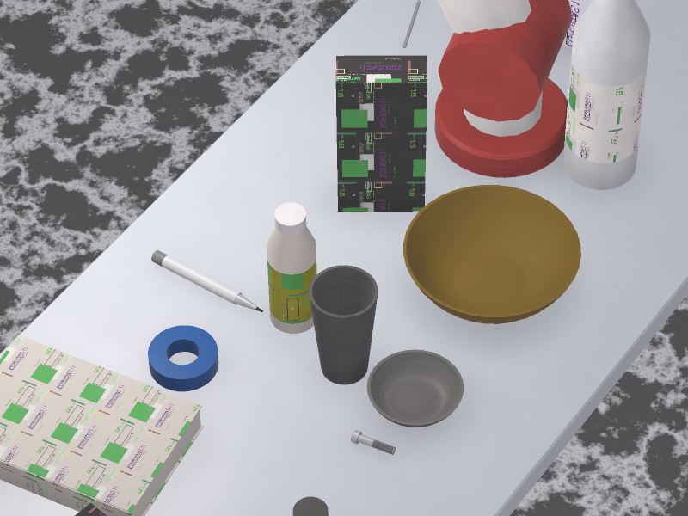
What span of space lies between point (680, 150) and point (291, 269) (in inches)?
18.92

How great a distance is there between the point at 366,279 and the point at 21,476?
1.222 ft

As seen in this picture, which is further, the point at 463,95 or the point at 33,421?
the point at 463,95

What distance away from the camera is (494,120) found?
8.565ft

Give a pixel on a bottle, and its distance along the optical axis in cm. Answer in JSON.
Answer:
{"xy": [291, 269], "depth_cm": 245.2}

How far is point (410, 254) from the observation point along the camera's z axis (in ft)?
8.317

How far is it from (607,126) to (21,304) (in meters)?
1.053

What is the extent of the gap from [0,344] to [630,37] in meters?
1.131

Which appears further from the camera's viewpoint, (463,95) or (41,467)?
(463,95)

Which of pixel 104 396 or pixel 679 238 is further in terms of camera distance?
pixel 679 238

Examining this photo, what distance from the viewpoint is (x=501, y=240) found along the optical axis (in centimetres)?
259.0

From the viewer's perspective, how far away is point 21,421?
2.414 metres

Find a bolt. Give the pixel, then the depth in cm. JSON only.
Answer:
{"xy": [371, 442], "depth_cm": 242.2}

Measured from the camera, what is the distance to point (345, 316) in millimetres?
2391

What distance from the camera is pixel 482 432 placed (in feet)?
8.009

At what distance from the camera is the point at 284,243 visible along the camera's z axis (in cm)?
243.7

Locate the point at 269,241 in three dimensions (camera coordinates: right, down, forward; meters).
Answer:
(-0.071, -0.016, 2.456)

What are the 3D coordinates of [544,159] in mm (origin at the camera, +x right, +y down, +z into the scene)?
(208, -102, 2655)

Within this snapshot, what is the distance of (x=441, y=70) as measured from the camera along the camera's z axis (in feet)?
8.477
